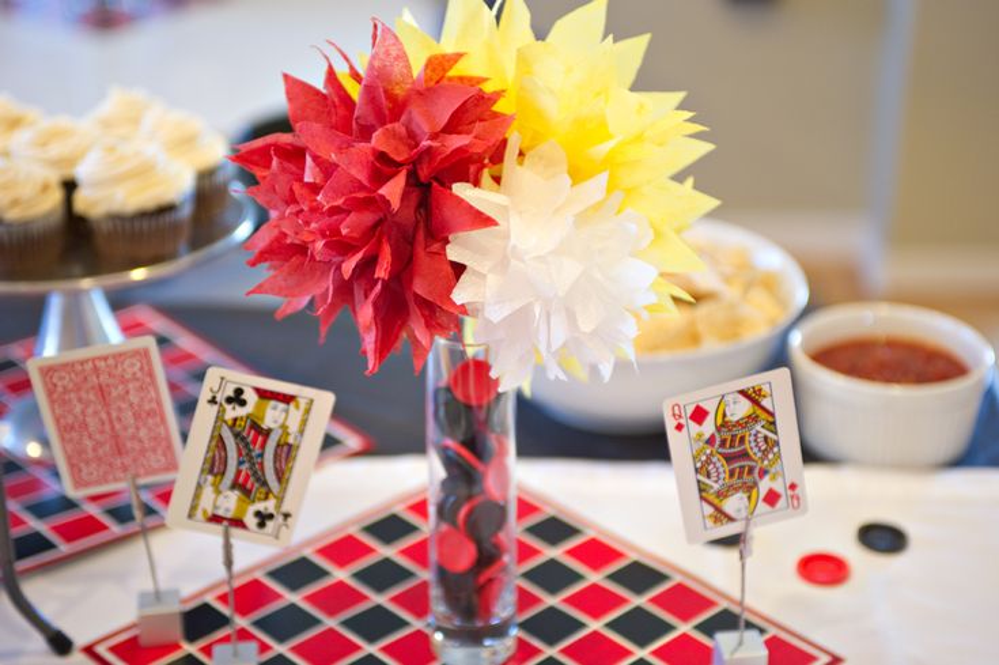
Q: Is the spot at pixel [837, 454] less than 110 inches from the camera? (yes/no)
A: Yes
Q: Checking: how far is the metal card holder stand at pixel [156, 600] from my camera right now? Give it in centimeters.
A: Approximately 104.9 centimeters
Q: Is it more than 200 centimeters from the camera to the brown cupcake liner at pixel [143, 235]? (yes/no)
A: No
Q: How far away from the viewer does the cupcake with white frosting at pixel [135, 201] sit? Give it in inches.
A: Approximately 47.4 inches
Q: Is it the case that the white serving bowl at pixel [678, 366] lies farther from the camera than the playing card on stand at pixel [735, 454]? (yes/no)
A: Yes
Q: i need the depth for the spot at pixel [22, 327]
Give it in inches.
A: Approximately 56.4 inches
